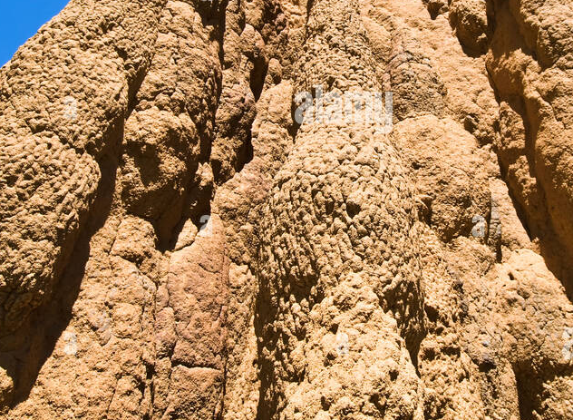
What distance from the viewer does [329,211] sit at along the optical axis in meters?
3.53

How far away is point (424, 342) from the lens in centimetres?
365

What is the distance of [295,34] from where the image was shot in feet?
17.6

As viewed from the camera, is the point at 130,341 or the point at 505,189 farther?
the point at 505,189

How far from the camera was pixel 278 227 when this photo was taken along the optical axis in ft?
12.3

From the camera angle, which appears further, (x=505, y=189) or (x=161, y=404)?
(x=505, y=189)

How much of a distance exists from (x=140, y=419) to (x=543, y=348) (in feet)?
8.70

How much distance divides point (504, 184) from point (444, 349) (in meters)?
1.64

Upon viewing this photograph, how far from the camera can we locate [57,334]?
3.50 meters

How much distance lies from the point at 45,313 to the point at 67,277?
0.24 metres

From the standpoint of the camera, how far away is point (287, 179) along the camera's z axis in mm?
3789

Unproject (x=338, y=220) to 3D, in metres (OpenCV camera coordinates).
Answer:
(0.33, 0.06, 3.50)

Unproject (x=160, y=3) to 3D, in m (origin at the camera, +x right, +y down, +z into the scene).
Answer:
(-1.02, -1.69, 4.49)

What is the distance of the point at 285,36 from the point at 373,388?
3.58 meters

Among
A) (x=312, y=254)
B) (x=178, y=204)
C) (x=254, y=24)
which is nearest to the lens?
(x=312, y=254)

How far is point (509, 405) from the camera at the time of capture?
3.75 meters

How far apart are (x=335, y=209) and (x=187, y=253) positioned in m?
1.19

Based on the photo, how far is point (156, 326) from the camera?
3767 millimetres

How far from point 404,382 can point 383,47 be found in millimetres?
3161

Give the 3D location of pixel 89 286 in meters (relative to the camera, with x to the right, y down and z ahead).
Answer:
(-1.20, 0.45, 3.64)

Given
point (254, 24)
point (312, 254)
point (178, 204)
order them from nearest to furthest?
point (312, 254), point (178, 204), point (254, 24)

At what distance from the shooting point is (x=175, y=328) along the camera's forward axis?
3.82m
